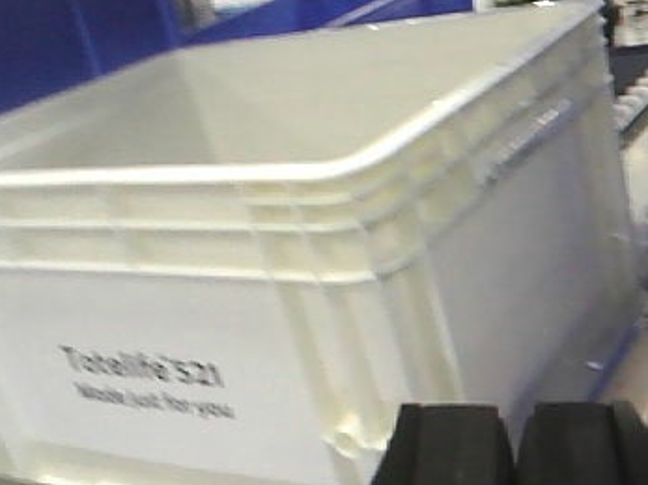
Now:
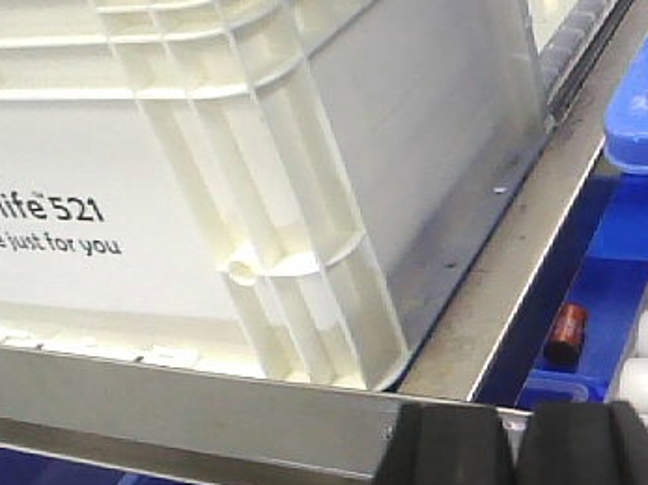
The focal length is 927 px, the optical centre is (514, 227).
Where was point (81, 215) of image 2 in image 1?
[200, 379]
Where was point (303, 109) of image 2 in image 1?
[419, 292]
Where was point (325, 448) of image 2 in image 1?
out of view
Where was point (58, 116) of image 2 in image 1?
[196, 289]
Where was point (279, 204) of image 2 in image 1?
[389, 381]
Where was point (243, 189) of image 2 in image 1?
[357, 365]
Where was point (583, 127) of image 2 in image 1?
out of view
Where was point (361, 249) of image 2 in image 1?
hidden
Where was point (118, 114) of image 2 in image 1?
[250, 291]
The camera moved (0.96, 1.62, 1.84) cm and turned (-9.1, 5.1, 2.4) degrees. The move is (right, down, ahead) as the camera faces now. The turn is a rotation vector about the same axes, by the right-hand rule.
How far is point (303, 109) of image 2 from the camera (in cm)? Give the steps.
Same point in image 1: (419, 292)
Lens distortion: small
Without the rotation = (419, 292) rotated by (9.1, -5.1, -2.4) degrees = (334, 150)
Parallax in y = 150 - 109 = 41 px
Pixels from centre = 150 - 227 = -77 px
Depth = (focal length · move down - pixels from centre · move ahead) / parallax = (927 · 1.62 - (-77) · 1.84) / 41 = (1501.74 - (-141.68)) / 41 = 1643.42 / 41 = 40.1 cm
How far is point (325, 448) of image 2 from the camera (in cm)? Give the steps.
Same point in image 1: out of view, so can't triangulate
Estimated depth ≈ 41.6 cm
